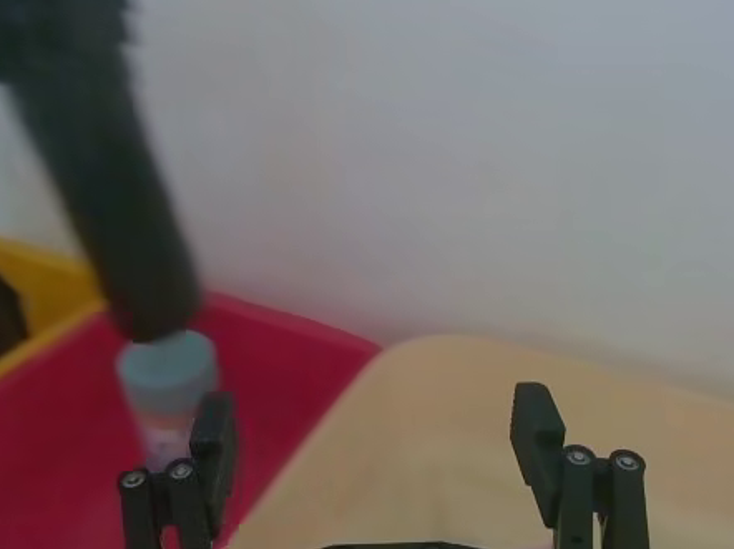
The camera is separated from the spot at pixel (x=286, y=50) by thirty-six centimetres.
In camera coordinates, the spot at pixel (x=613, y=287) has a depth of thirty-three centimetres.
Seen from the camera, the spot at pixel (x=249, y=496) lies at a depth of thirty-six centimetres.
